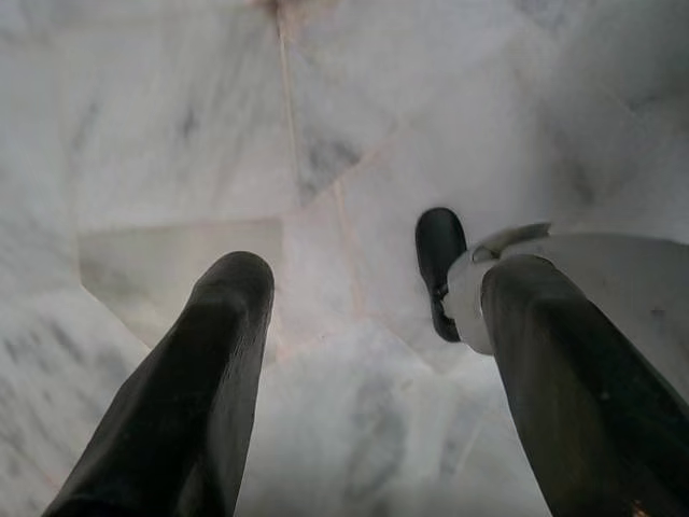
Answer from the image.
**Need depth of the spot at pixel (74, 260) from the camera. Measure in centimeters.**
66.7

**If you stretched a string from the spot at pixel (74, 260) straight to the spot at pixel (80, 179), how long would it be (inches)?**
5.0

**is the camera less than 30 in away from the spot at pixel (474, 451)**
yes

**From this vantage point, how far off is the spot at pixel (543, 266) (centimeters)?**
9.3

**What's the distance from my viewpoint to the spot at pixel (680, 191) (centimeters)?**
57.0

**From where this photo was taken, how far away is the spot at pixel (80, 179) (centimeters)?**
65.6

